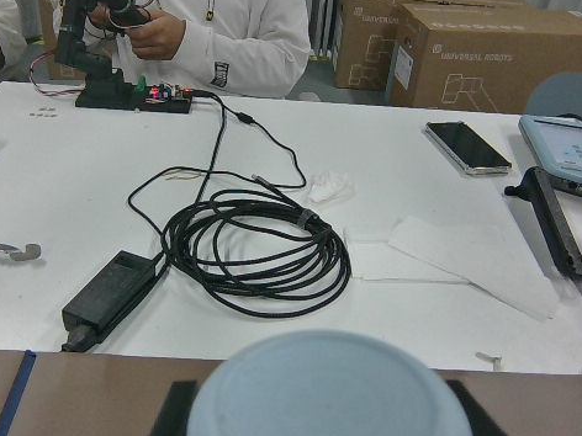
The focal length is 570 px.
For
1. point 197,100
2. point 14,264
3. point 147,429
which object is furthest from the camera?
point 197,100

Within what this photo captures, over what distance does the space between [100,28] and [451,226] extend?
2.478ft

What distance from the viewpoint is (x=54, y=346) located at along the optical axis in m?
0.560

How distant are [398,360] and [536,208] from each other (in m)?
0.737

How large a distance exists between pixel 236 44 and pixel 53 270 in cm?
74.1

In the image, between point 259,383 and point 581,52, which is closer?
point 259,383

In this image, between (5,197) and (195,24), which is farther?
(195,24)

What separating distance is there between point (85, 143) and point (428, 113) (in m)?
0.613

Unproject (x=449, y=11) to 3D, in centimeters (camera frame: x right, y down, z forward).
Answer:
(71.0, -92.7, 254.4)

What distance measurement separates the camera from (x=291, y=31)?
128.6 centimetres

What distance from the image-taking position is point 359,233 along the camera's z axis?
754mm

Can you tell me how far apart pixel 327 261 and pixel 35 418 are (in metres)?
0.373

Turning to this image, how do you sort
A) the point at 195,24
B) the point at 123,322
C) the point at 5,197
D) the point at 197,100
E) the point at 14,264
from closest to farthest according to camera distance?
1. the point at 123,322
2. the point at 14,264
3. the point at 5,197
4. the point at 197,100
5. the point at 195,24

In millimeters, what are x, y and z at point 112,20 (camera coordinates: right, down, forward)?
(-332, -369, 1043)

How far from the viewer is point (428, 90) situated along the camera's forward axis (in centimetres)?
247.5

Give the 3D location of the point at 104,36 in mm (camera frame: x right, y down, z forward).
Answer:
(-373, -364, 1119)

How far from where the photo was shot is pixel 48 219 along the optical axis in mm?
719

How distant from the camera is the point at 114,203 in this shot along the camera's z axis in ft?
2.490

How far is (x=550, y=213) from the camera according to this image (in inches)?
30.40

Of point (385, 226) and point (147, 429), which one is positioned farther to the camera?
point (385, 226)

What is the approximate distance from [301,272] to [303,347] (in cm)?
53.7

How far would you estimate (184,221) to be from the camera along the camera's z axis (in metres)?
0.722

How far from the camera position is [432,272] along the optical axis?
2.310 ft
